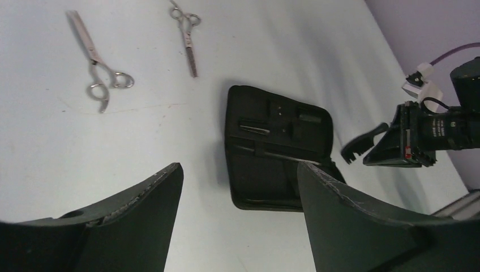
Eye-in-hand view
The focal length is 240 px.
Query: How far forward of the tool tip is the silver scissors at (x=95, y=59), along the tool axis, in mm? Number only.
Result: 222
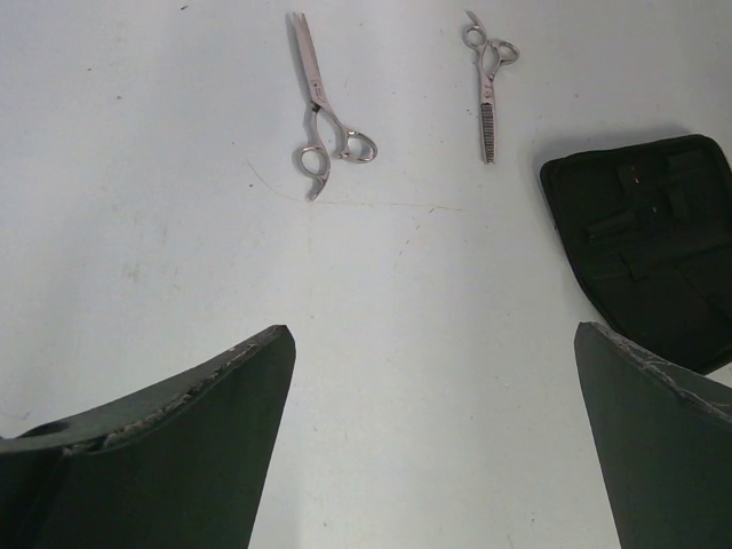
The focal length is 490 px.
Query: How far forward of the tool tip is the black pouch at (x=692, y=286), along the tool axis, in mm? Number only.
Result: 185
